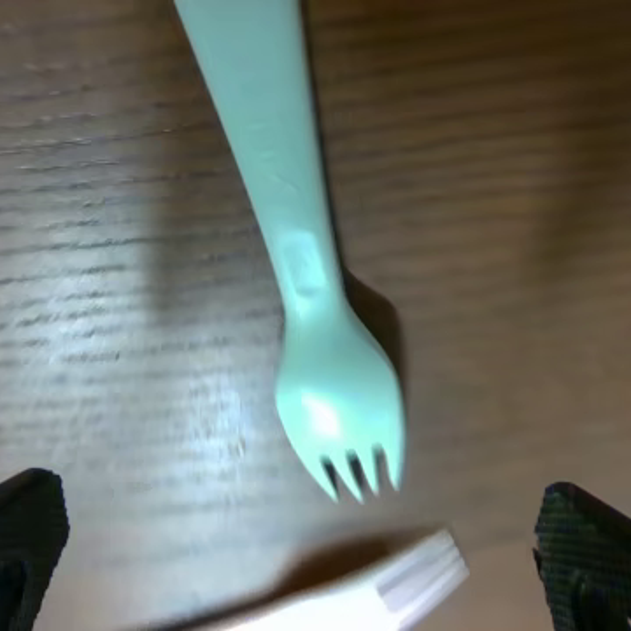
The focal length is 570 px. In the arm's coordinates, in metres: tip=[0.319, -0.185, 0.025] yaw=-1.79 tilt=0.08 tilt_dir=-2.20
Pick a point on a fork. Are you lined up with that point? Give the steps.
Fork: pixel (339, 397)
Where the gripper would land: (286, 418)
Gap right in the image ≈ 0.011 m
Gap up in the image ≈ 0.006 m
Image right, in the arm's axes = (cos(yaw), sin(yaw)) = (cos(-1.79), sin(-1.79)) = (-0.217, -0.976)
Image up, in the arm's axes = (-sin(yaw), cos(yaw)) = (0.976, -0.217)
Move = gap right × image right + gap up × image up = 0.011 × (-0.217, -0.976) + 0.006 × (0.976, -0.217) = (0.003, -0.012) m
Goal = tip + move = (0.319, -0.185) + (0.003, -0.012) = (0.322, -0.197) m
Length of the move = √(0.003² + (-0.012)²) = 0.012 m
Lined up (within 0.02 m)? 0.012 < 0.02, so yes
